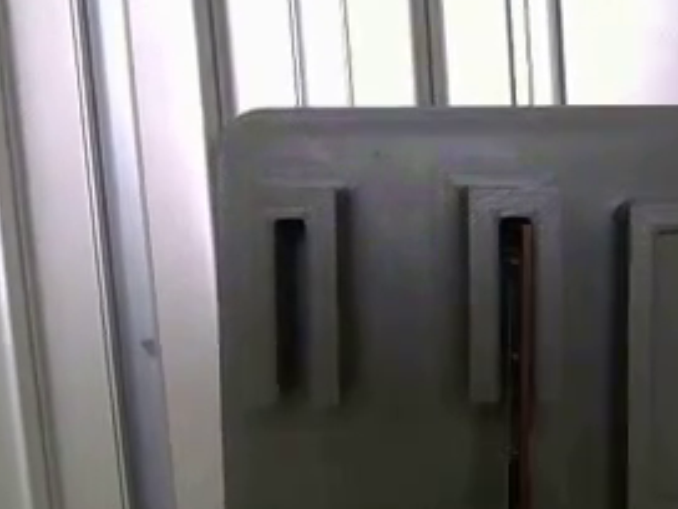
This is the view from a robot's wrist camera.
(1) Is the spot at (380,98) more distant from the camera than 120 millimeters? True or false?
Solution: True.
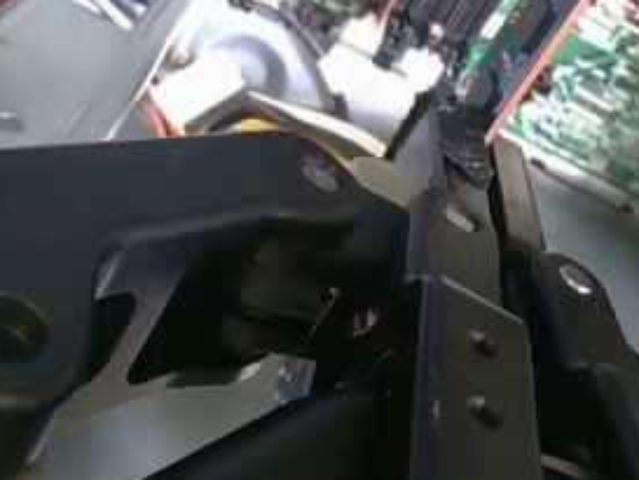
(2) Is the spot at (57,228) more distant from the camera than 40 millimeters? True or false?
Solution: True.
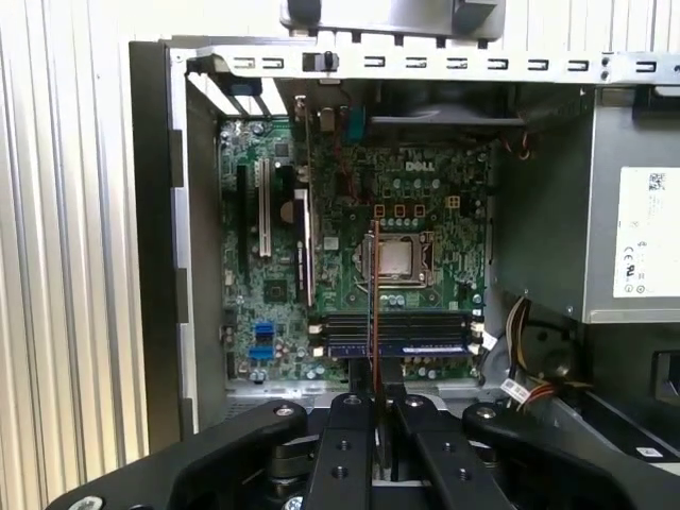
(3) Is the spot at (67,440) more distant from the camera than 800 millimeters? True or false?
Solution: False.
